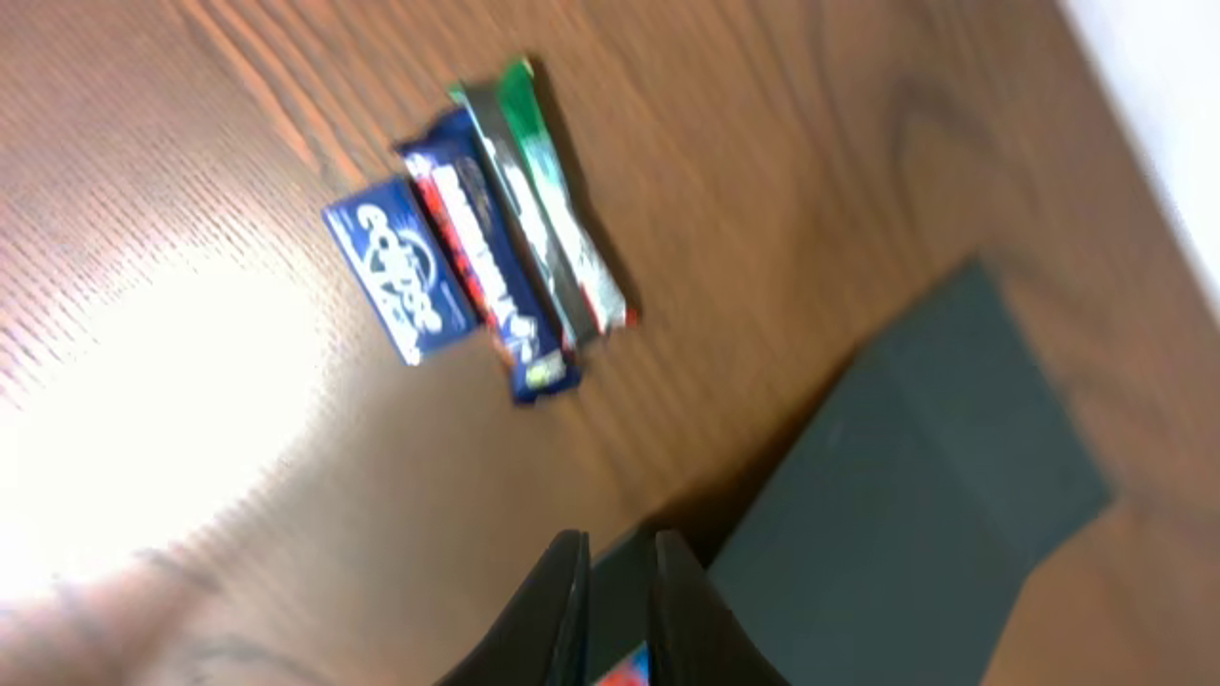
The way the green packet at pixel column 519, row 113 must go, vertically in the frame, to land at the blue Oreo pack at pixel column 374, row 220 is down.
In the camera's frame, moving the shiny blue foil packet at pixel column 439, row 155 to where the blue Oreo pack at pixel column 374, row 220 is takes 3 centimeters to the left, 3 centimeters down and 0 centimeters back.
